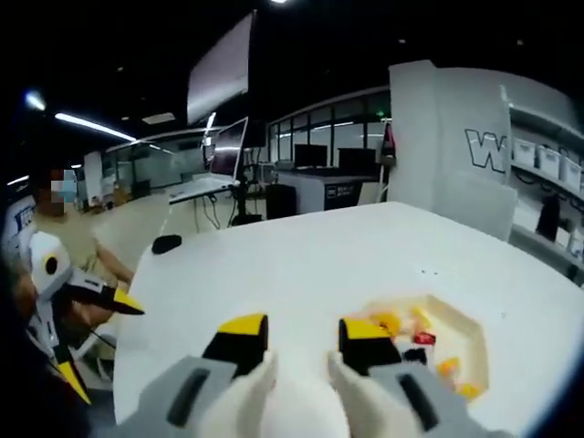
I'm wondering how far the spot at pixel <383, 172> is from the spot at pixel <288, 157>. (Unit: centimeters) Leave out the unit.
326.3

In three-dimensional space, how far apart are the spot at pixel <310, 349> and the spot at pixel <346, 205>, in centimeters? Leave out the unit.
221.9

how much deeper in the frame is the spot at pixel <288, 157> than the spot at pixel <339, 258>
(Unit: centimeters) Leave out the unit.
457.1

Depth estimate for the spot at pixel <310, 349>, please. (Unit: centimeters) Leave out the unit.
20.8

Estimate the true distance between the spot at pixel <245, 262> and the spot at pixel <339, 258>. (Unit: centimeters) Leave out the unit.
21.2

